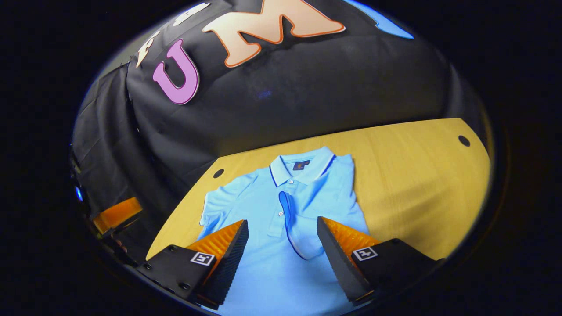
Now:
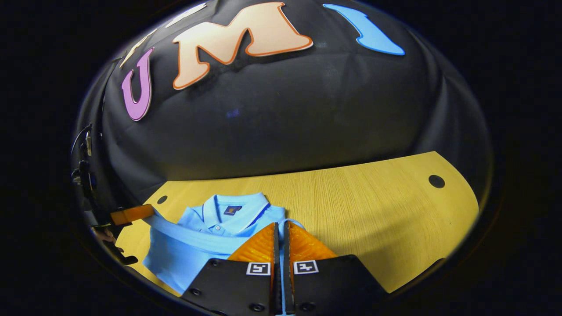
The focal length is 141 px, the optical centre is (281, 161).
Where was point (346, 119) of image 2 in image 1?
[384, 86]
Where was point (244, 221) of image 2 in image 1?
[316, 172]
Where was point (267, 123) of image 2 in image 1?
[322, 90]
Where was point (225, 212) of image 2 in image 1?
[294, 168]
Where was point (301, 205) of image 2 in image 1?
[362, 154]
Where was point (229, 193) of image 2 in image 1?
[293, 152]
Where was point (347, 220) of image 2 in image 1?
[400, 163]
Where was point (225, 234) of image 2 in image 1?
[299, 186]
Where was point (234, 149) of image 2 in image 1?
[294, 114]
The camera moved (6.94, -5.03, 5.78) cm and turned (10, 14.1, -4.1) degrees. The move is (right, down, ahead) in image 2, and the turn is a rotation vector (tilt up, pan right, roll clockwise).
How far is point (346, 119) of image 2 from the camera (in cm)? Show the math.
Match in image 1: (384, 86)
Lens distortion: too large to triangulate
Estimated depth ≈ 28.4 cm
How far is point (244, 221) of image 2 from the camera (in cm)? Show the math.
Match in image 1: (316, 172)
Lens distortion: too large to triangulate
Estimated depth ≈ 23.5 cm
